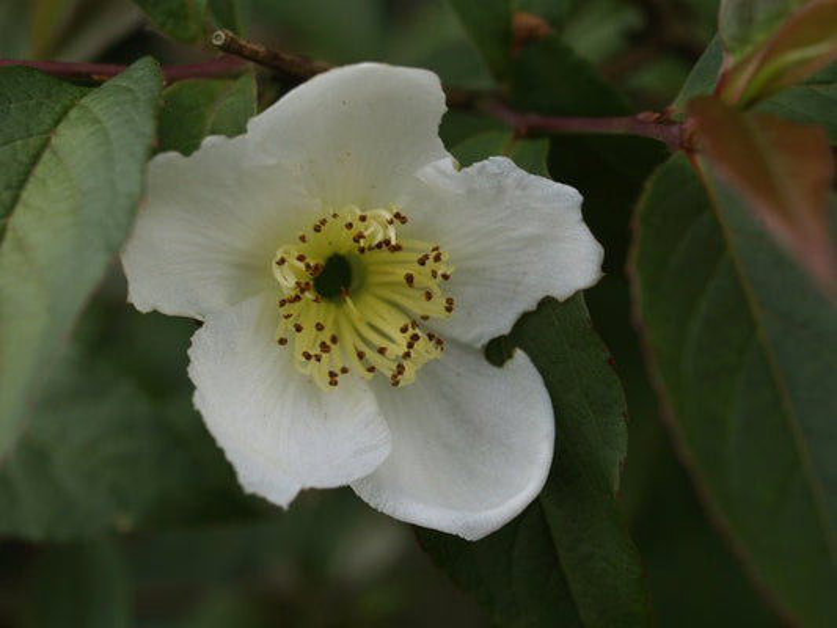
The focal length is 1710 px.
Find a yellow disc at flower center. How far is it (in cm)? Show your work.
Pixel: (360, 297)
Endpoints: (313, 223), (413, 379)
Size in pixels = √((413 − 313)² + (379 − 223)²) = 185 px
True size ≈ 2.5 cm
Distance from the camera = focal length × true size ÷ size in pixels = 1710 × 2.5 ÷ 185 = 23.1 cm
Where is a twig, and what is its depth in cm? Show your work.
Pixel: (589, 124)
Endpoints: (482, 109), (682, 132)
Size in pixels = √((682 − 482)² + (132 − 109)²) = 201 px
True size ≈ 2.6 cm
Distance from the camera = focal length × true size ÷ size in pixels = 1710 × 2.6 ÷ 201 = 22.1 cm
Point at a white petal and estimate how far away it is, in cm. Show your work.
Pixel: (280, 408)
Endpoints: (197, 333), (354, 479)
Size in pixels = √((354 − 197)² + (479 − 333)²) = 214 px
True size ≈ 2.7 cm
Distance from the camera = focal length × true size ÷ size in pixels = 1710 × 2.7 ÷ 214 = 21.6 cm
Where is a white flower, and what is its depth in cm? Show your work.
Pixel: (363, 300)
Endpoints: (245, 135), (519, 512)
Size in pixels = √((519 − 245)² + (512 − 135)²) = 466 px
True size ≈ 6.0 cm
Distance from the camera = focal length × true size ÷ size in pixels = 1710 × 6.0 ÷ 466 = 22.0 cm
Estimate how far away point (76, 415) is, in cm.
29.0
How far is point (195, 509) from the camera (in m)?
0.275
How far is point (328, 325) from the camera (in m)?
0.231
